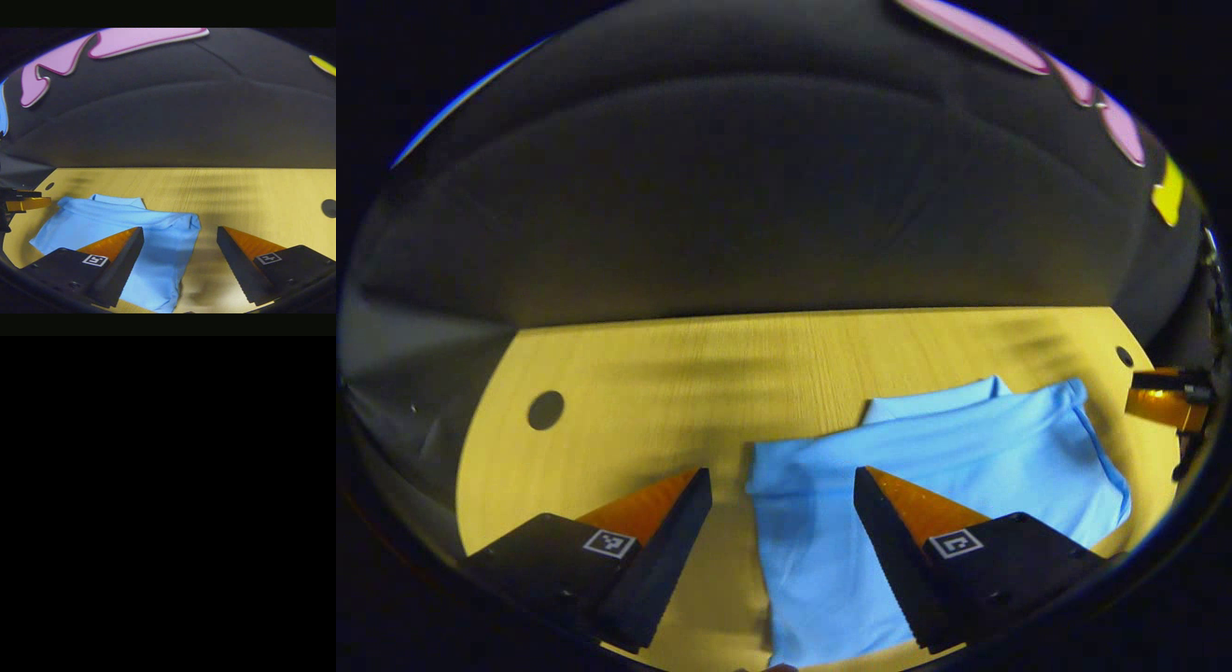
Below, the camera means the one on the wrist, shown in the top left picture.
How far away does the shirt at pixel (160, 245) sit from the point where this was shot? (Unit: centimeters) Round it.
The camera is 21 cm from the shirt at pixel (160, 245).
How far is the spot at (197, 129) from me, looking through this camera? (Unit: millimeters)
It's 231 mm away.
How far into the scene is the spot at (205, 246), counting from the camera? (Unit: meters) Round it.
The spot at (205, 246) sits about 0.19 m away.
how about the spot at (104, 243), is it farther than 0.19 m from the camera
Nope
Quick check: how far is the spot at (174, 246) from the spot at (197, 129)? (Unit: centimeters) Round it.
I'd say 23 cm.
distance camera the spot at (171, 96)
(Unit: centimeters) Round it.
It's about 18 cm away.
